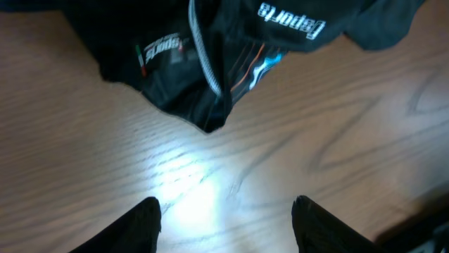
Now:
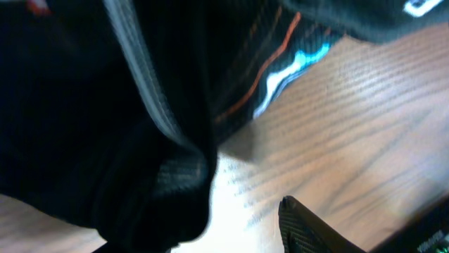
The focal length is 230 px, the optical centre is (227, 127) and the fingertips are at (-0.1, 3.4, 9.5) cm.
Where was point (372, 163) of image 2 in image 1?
[345, 132]
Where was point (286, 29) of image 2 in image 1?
[258, 50]
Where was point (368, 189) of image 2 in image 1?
[349, 153]
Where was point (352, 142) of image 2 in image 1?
[320, 113]
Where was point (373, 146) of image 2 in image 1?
[339, 118]
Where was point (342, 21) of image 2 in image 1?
[281, 43]
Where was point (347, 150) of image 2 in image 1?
[318, 118]
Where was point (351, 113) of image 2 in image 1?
[312, 93]
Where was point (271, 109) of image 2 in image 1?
[258, 85]
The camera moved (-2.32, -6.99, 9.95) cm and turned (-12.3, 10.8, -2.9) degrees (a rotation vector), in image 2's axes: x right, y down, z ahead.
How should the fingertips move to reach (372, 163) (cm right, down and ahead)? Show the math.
Match in image 1: (345, 132)
Lens distortion: small
Corrected for the turn = (345, 132) rotated by (12.3, -10.8, 2.9) degrees = (297, 88)
Disparity in x = 297 - 372 = -75 px
Pixels from centre = 297 - 227 = 70 px
Depth = (focal length * move right - pixels from centre * move ahead) / disparity = (230 * (-2.32) - 70 * 9.95) / (-75) = (-533.6 - 696.5) / (-75) = -1230.1 / (-75) = 16.4 cm
Right of the camera: about 10.5 cm
Down from the camera: about 2.6 cm
Offset = (right, down, depth) - fingertips = (10.5, 2.6, 16.4) - (-0.1, 3.4, 9.5) = (10.6, -0.8, 6.9) cm
Between the fingers? no
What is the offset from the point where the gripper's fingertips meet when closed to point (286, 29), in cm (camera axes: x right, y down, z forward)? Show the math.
Match in image 1: (258, 50)
Lens distortion: small
Corrected for the turn = (258, 50) rotated by (12.3, -10.8, 2.9) degrees = (221, -8)
Disparity in x = 221 - 286 = -65 px
Pixels from centre = 221 - 227 = -6 px
Depth = (focal length * move right - pixels from centre * move ahead) / disparity = (230 * (-2.32) - (-6) * 9.95) / (-65) = (-533.6 - (-59.7)) / (-65) = -473.9 / (-65) = 7.3 cm
Right of the camera = (x - centre x) * depth / focal length = (286 - 227) * 7.3 / 230 = 1.9 cm
Down from the camera = (y - centre y) * depth / focal length = (29 - 127) * 7.3 / 230 = -3.1 cm
Offset = (right, down, depth) - fingertips = (1.9, -3.1, 7.3) - (-0.1, 3.4, 9.5) = (2.0, -6.5, -2.2) cm
Between the fingers? no
